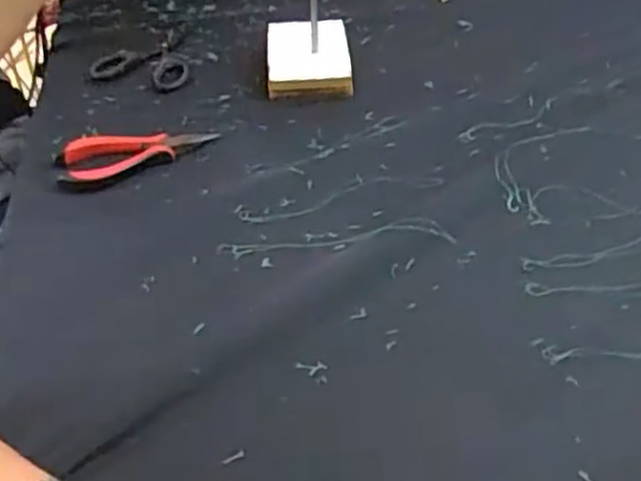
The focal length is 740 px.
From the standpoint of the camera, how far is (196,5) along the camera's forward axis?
0.727 metres

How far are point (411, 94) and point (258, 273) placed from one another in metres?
0.228

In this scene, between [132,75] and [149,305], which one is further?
[132,75]

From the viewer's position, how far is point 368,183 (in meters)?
0.526

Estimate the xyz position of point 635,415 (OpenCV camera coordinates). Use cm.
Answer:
(16.2, 9.0, 39.1)

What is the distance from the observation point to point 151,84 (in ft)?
2.053

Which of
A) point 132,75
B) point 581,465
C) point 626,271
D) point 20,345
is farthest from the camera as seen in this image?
point 132,75

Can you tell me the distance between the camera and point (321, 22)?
26.13 inches

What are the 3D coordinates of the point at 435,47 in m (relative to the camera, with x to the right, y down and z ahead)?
(0.102, -0.173, 0.659)

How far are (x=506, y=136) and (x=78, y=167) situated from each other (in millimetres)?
320

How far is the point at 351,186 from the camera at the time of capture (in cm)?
52.2

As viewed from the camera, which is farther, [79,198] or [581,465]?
[79,198]

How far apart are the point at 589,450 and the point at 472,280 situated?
122 mm

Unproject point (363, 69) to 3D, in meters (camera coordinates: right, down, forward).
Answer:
(0.037, -0.149, 0.640)

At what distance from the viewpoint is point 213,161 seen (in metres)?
0.540

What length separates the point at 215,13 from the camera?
2.357 feet

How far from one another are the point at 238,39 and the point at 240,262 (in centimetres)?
29.3

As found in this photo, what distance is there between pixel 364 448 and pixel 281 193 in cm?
19.7

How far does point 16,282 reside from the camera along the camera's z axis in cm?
46.1

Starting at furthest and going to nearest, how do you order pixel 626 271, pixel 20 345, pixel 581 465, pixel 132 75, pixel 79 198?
pixel 132 75, pixel 79 198, pixel 626 271, pixel 20 345, pixel 581 465

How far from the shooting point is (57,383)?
40.7 cm

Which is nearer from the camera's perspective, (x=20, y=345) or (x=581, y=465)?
(x=581, y=465)

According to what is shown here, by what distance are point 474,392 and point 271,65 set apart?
0.333m
